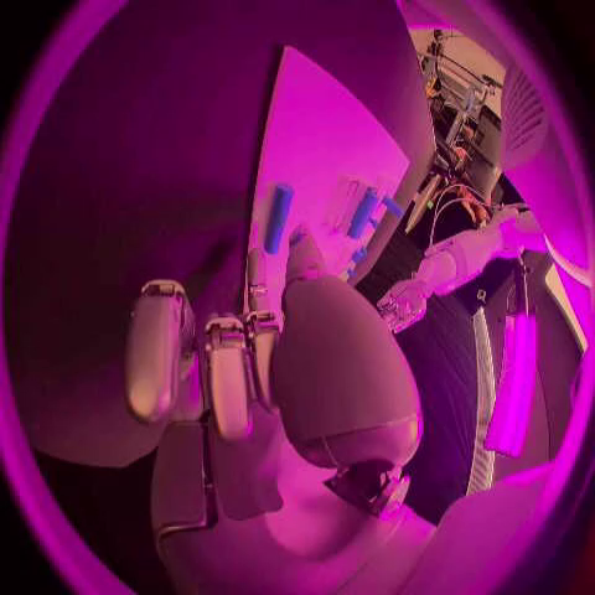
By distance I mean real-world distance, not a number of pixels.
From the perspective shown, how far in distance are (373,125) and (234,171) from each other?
0.566ft

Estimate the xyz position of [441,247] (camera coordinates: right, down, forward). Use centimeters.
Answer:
(40.9, -10.9, 35.0)

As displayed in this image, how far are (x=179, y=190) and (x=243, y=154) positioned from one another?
0.044m

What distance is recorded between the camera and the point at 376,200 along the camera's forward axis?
0.636ft

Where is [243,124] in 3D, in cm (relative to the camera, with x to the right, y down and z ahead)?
(-3.0, -8.1, 7.6)

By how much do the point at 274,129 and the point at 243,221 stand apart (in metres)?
0.061

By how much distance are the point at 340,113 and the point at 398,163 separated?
237 millimetres

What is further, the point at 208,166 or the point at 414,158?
the point at 414,158

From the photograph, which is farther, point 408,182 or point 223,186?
point 408,182

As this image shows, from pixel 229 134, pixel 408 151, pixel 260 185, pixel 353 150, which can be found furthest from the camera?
pixel 408 151

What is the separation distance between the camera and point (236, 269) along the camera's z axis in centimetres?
15.2

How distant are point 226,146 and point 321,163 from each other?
93mm

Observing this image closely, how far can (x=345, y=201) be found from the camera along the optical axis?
18.8cm

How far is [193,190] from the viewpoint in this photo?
0.265ft

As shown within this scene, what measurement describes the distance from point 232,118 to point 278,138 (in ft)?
0.118

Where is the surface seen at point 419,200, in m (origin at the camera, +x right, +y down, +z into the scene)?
(1.252, -0.769, 1.292)

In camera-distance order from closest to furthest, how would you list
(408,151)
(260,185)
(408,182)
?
(260,185) → (408,151) → (408,182)

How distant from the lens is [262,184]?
0.112 m

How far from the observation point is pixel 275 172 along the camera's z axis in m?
0.114

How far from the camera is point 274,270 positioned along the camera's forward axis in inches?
7.71

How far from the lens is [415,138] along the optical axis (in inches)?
9.57

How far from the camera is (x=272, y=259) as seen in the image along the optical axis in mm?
179

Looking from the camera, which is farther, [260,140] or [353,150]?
[353,150]
